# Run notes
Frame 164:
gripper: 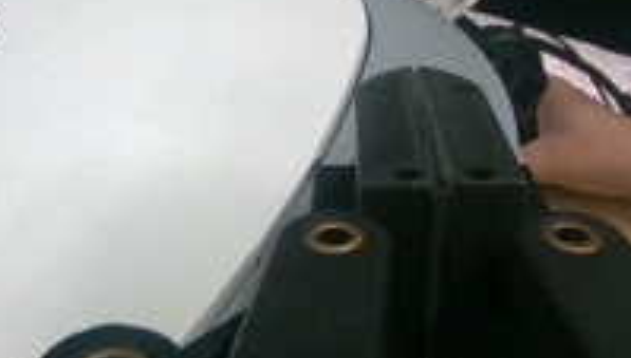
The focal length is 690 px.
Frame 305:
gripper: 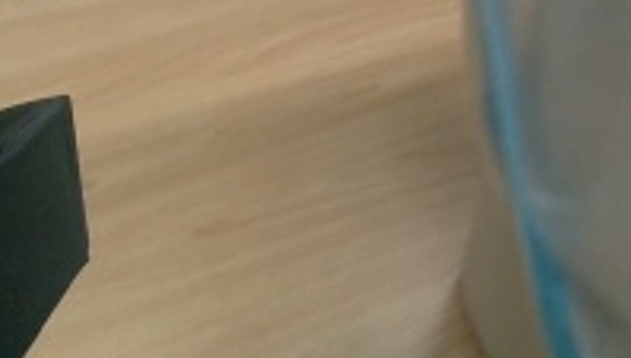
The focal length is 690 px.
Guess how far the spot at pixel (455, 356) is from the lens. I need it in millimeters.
304 millimetres.
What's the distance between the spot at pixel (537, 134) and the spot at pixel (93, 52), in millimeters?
317 millimetres.
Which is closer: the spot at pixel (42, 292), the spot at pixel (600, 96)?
The spot at pixel (42, 292).
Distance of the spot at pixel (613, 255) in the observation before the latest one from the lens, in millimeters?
70 millimetres.
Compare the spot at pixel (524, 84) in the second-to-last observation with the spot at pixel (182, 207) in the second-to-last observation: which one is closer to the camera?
The spot at pixel (182, 207) in the second-to-last observation.
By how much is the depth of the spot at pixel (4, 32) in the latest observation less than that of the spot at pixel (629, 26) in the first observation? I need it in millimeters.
788 millimetres.
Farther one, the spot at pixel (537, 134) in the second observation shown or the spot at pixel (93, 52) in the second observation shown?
The spot at pixel (93, 52) in the second observation shown.
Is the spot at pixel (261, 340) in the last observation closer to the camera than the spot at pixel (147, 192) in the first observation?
No.
